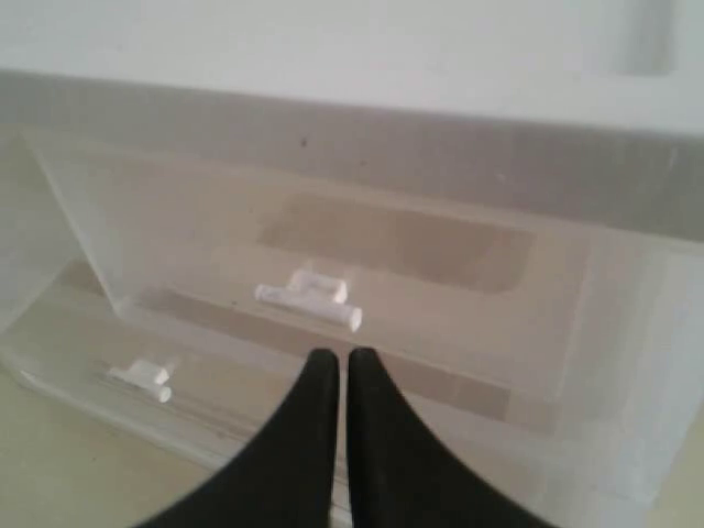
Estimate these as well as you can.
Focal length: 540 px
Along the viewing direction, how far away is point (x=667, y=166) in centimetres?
~8.3 centimetres
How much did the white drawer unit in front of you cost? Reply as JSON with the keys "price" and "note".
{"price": null, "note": "The price can't be told from the photo."}
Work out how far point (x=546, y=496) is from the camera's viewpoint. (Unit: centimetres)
~17.0 centimetres
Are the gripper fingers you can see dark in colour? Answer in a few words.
Yes, they're black.
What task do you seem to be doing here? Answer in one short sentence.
I seem to be reaching toward a drawer handle, probably to open or close the drawer.
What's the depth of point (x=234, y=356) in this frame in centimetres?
~18.1 centimetres
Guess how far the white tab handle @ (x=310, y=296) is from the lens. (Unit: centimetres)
~14.1 centimetres
